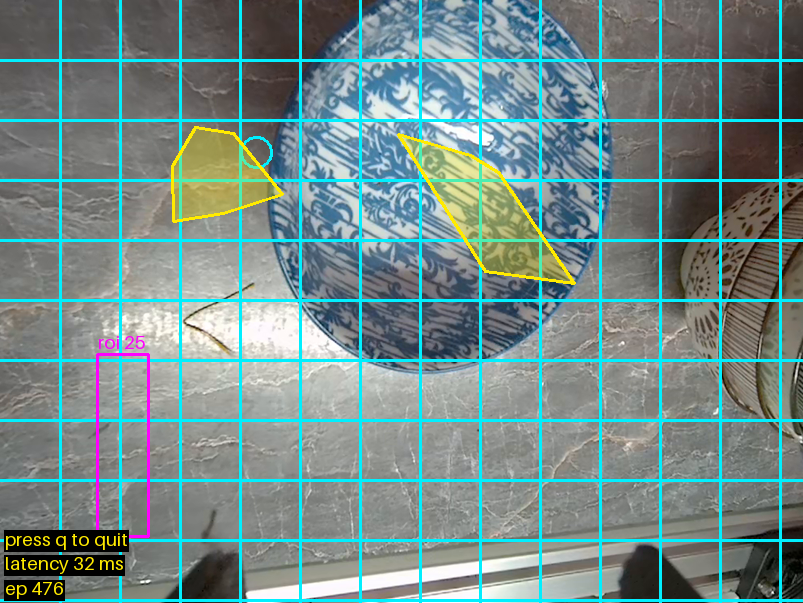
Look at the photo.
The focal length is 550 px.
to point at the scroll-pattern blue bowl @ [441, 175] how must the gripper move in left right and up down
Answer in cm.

0.5cm to the right, then 1.9cm up

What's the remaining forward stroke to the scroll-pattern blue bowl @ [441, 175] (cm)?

approximately 15.1cm

